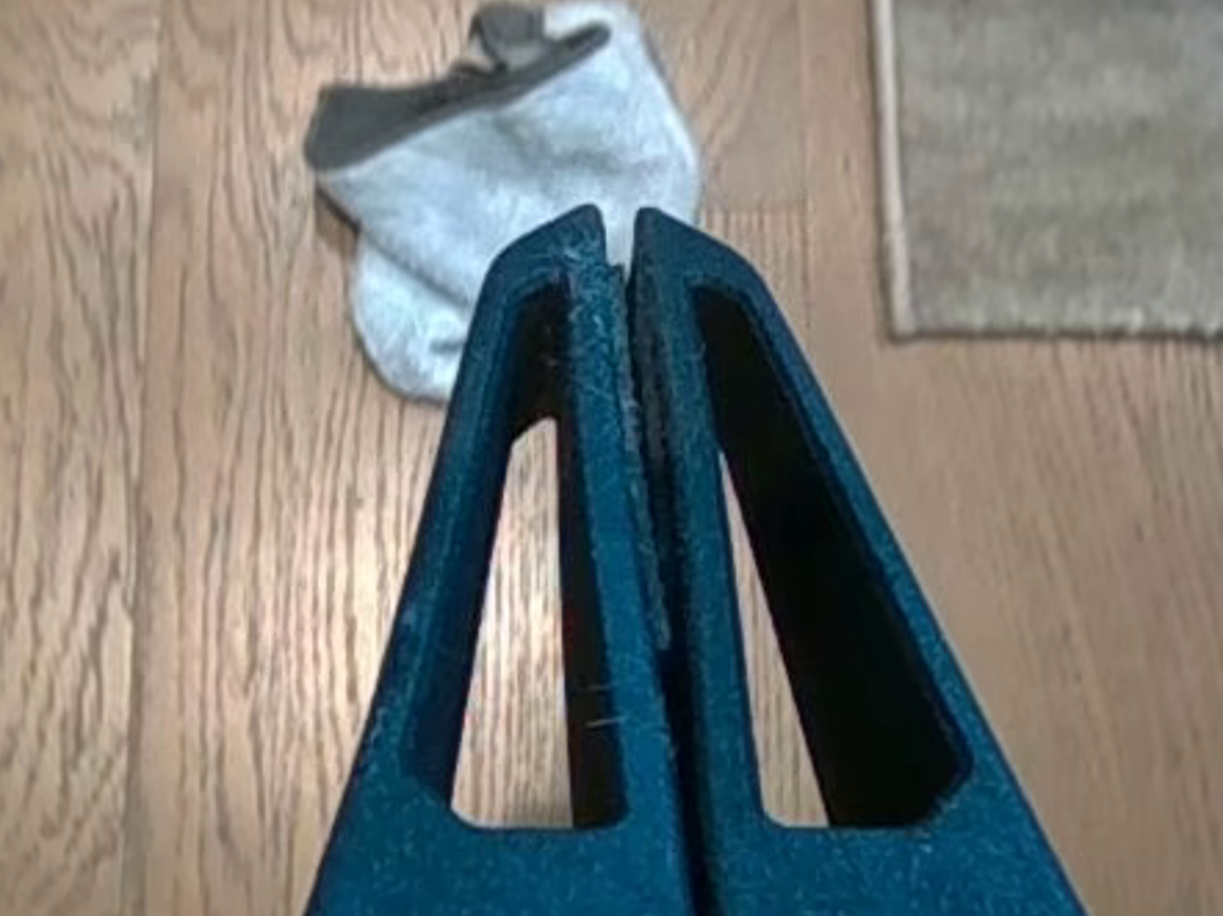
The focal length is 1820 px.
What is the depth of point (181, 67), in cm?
71.2
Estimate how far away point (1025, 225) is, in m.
0.687
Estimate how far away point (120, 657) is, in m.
0.671
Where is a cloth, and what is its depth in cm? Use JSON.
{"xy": [488, 161], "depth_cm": 64.3}
